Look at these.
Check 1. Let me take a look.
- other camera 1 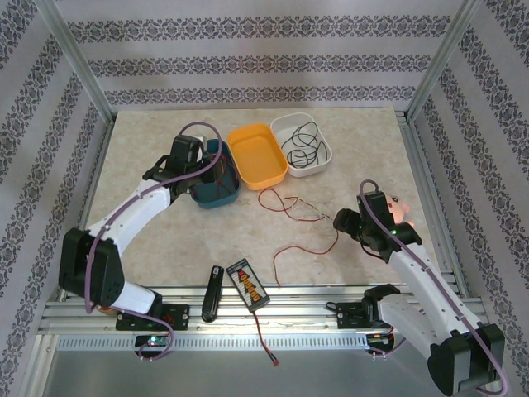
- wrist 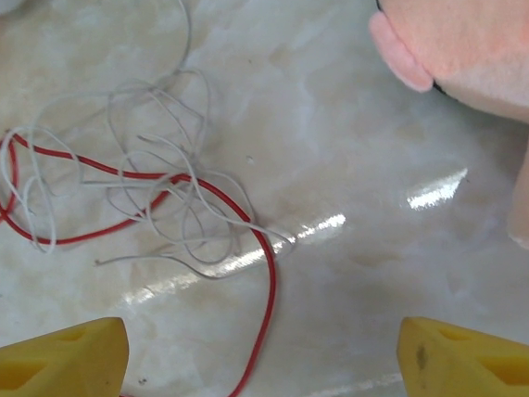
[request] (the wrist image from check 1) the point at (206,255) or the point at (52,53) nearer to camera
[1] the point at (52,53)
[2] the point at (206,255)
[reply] 2
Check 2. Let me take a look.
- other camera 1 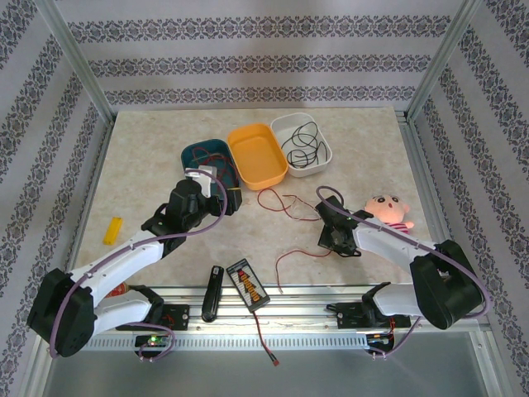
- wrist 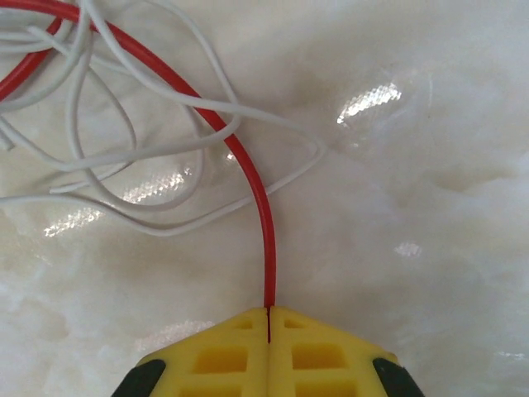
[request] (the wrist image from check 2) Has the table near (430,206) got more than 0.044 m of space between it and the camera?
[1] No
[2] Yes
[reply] 2
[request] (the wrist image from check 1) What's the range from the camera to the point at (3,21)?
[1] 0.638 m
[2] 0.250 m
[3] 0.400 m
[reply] 2
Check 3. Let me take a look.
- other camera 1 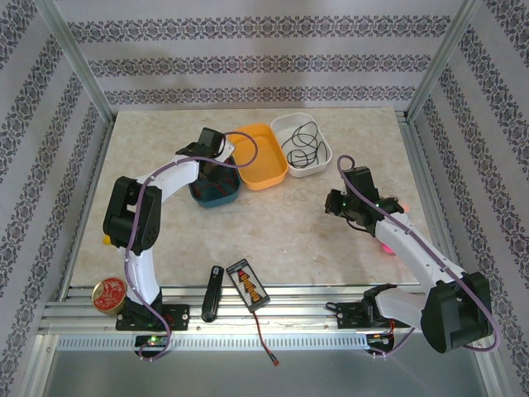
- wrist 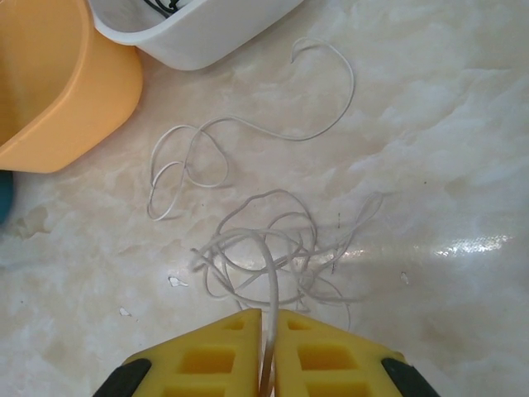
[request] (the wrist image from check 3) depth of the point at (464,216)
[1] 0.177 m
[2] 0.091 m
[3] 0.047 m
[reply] 1
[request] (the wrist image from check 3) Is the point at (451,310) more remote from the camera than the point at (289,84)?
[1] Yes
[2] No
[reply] 2
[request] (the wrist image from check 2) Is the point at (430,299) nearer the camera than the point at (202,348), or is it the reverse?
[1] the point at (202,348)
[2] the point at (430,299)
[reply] 1
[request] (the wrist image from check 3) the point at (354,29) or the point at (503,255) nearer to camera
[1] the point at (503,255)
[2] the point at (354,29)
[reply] 1
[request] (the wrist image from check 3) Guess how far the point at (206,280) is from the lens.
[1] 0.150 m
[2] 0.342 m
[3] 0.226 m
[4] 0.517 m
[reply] 3
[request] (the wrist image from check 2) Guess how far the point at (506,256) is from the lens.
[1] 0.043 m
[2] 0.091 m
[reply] 2
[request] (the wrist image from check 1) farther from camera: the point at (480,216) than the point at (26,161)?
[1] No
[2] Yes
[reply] 1
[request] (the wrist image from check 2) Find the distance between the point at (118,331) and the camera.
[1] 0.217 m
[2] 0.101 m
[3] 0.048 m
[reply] 2
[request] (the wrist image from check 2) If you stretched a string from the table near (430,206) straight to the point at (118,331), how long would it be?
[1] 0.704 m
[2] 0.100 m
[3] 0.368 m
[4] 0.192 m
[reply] 2
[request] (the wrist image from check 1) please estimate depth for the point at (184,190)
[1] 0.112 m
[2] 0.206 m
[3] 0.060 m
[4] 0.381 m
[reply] 2
